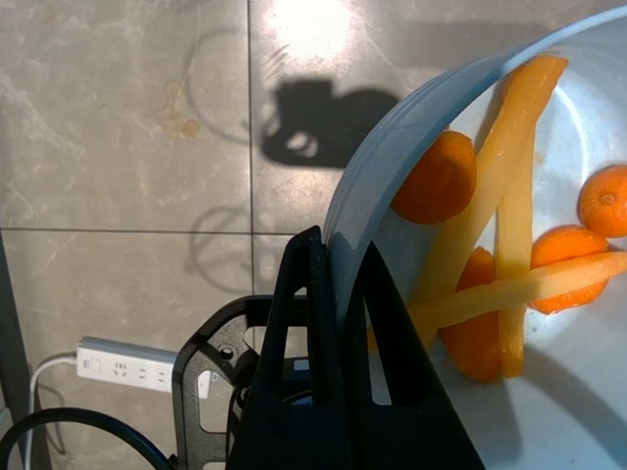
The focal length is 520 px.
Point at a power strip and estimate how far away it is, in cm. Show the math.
Position in the image: (133, 366)
Edges: (121, 383), (128, 344)
Size in pixels = √((128 − 121)² + (383 − 344)²) = 40 px
True size ≈ 6.3 cm
Distance from the camera = focal length × true size ÷ size in pixels = 520 × 6.3 ÷ 40 = 81.9 cm
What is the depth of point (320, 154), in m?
0.70
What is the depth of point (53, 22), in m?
0.66
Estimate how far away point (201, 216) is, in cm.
74.2
